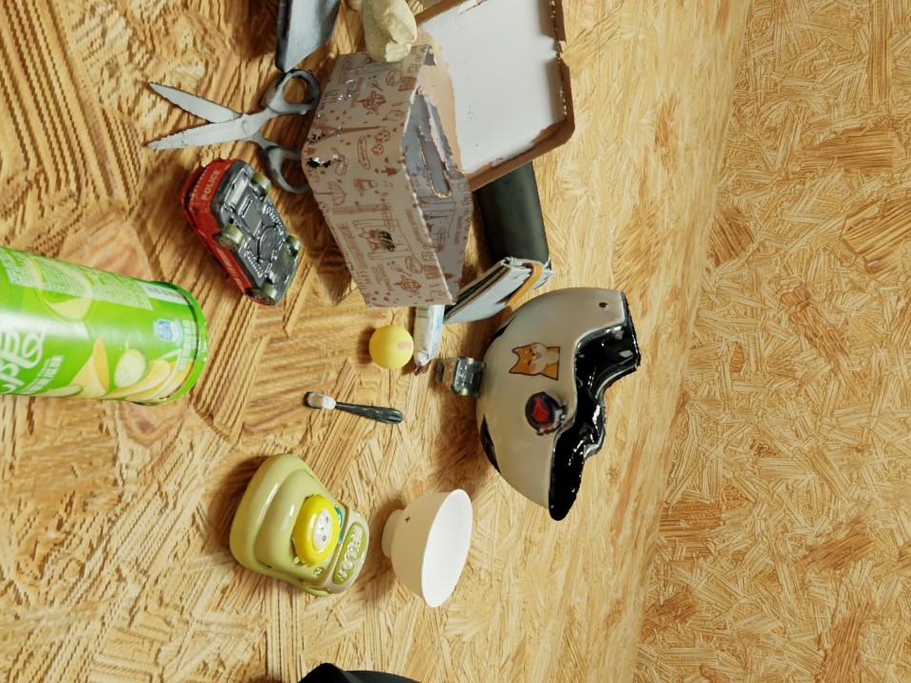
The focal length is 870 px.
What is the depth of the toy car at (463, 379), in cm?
95.5
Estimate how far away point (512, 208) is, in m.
0.91
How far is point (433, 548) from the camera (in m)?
0.85
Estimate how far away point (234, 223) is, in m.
0.54
